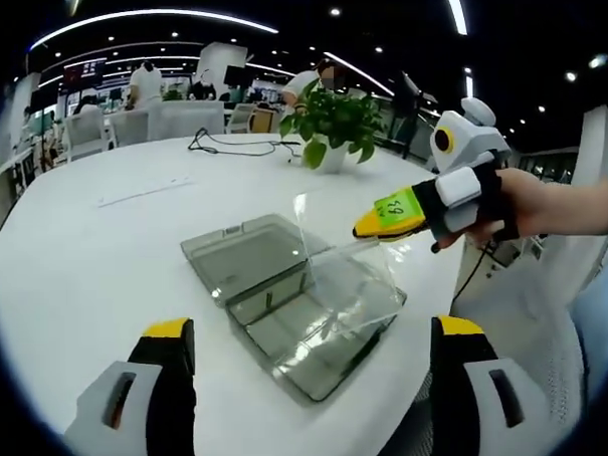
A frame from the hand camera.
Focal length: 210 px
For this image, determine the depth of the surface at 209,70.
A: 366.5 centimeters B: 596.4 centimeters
A: 366.5 centimeters
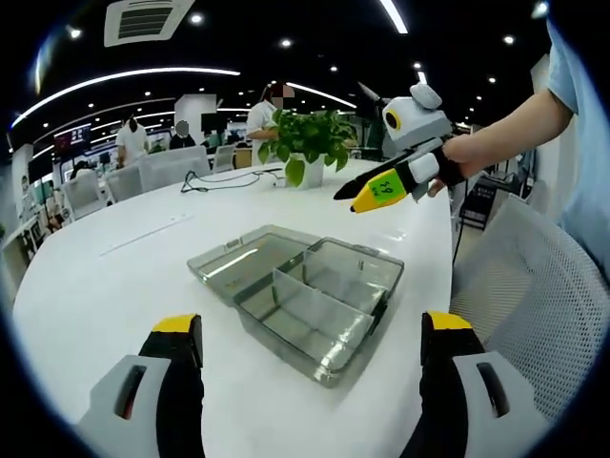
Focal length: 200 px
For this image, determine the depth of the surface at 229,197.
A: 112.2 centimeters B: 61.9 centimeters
B: 61.9 centimeters
